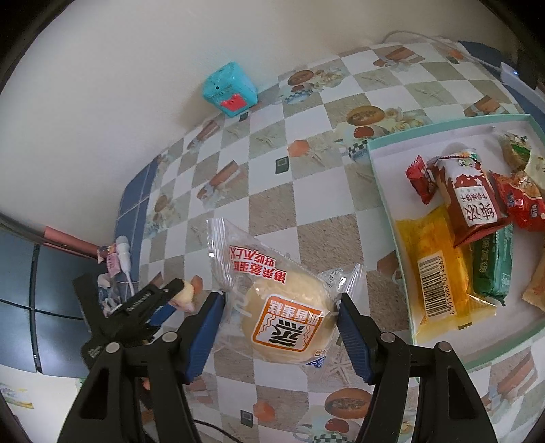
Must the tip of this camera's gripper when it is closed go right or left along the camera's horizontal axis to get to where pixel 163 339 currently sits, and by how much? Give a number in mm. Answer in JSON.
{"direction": "left", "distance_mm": 46}

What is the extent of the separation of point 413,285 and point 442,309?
34mm

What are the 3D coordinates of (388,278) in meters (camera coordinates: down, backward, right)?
(0.035, -0.174, 0.104)

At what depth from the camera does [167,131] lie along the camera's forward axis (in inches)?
17.62

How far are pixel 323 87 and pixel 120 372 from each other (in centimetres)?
39.7

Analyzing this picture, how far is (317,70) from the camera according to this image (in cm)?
28.5

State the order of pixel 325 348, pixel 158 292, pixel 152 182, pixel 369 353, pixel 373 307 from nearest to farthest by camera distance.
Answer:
pixel 369 353 → pixel 325 348 → pixel 373 307 → pixel 158 292 → pixel 152 182

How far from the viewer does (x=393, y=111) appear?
203 millimetres

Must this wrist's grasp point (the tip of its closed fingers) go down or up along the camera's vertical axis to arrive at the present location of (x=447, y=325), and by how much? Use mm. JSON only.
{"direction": "down", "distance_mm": 28}

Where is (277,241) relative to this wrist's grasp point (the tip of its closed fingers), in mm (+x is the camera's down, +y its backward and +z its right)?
(-36, -114, 0)

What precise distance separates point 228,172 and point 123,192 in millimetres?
635

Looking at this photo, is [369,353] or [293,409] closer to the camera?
[369,353]

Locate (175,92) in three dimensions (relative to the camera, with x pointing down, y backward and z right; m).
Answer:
(-0.332, -0.344, -0.225)

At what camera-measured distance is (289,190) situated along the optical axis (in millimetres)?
252

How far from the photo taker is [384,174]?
0.633 ft

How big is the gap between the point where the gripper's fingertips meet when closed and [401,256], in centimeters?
10.5

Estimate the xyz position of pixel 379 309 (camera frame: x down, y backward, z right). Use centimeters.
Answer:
(6.4, -17.0, 9.6)

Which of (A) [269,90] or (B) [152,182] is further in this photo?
(B) [152,182]

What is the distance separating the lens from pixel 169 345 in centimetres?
6.6

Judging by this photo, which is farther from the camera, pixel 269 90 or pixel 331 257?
pixel 269 90

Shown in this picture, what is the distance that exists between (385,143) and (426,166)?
5.0 cm

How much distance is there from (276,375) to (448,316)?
0.182 meters

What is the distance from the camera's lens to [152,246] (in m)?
0.390

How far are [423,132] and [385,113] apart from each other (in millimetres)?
73

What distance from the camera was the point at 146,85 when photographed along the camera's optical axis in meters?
0.303

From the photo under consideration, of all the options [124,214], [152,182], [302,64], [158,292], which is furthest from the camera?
[124,214]

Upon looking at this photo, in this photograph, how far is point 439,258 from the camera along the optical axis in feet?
0.382
